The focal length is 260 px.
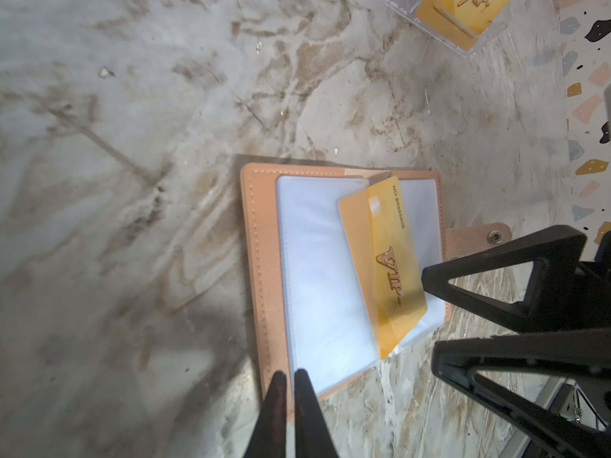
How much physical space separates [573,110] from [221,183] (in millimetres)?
751

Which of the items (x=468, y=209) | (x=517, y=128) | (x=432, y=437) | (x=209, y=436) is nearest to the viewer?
(x=209, y=436)

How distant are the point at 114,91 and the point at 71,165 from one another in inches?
1.06

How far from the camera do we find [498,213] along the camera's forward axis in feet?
0.935

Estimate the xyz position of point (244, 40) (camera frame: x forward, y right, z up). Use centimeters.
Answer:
(11.4, -2.7, 7.7)

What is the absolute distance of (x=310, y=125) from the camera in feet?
0.439

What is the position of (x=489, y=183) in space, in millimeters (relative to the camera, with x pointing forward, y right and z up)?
(274, 185, 42)

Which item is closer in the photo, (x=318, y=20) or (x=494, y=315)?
(x=318, y=20)

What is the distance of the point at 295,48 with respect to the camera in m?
0.131

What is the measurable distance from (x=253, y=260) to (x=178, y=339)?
3.8cm

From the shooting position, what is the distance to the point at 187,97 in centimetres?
9.7

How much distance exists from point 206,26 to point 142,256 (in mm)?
88

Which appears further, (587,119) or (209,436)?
(587,119)

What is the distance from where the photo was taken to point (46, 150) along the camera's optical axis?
0.236 ft

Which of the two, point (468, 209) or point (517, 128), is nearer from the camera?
point (468, 209)

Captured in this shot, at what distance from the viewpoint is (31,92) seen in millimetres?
71

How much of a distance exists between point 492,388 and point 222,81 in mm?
162

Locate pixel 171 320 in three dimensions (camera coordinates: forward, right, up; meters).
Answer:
(0.089, -0.048, -0.031)

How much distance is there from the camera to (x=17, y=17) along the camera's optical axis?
70mm

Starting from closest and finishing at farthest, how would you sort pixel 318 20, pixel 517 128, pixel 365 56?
pixel 318 20, pixel 365 56, pixel 517 128

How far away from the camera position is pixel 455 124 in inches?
9.19

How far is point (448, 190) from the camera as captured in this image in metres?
0.220

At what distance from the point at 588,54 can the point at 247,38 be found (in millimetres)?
736
